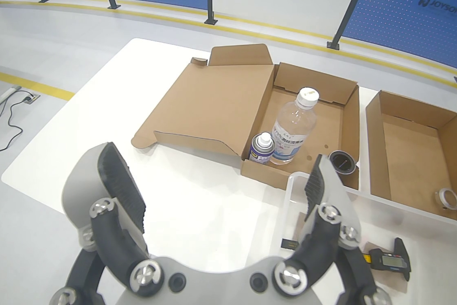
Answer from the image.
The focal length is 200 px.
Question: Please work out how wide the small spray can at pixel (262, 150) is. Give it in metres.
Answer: 0.041

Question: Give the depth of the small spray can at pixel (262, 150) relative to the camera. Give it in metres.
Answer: 0.343

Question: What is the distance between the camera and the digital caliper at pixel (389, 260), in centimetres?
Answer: 31.4

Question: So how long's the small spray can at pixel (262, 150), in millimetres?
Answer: 59

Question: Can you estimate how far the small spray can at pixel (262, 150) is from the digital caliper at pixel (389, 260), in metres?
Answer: 0.293

